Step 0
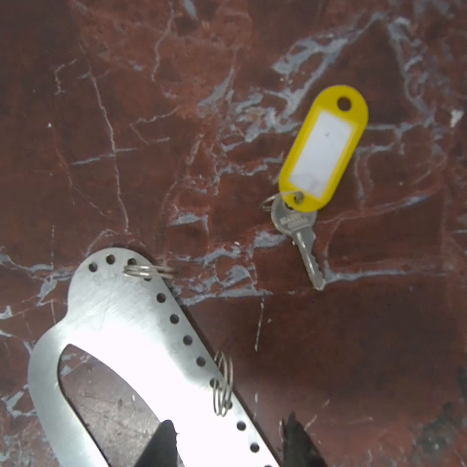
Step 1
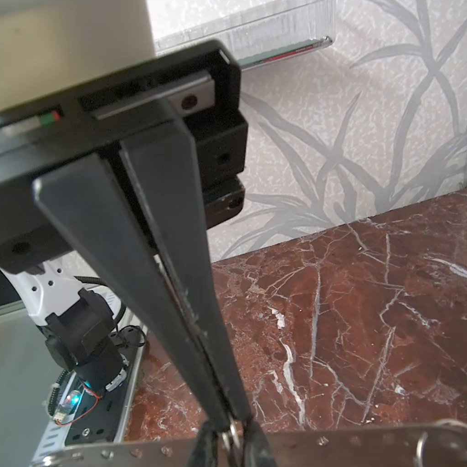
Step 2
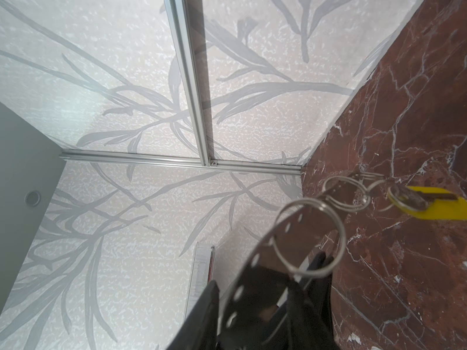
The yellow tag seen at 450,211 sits 28.3 cm from the gripper's fingertips.
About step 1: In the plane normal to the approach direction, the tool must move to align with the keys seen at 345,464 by 4.1 cm to the right and 1.7 cm down.
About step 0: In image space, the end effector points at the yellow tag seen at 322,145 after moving up.
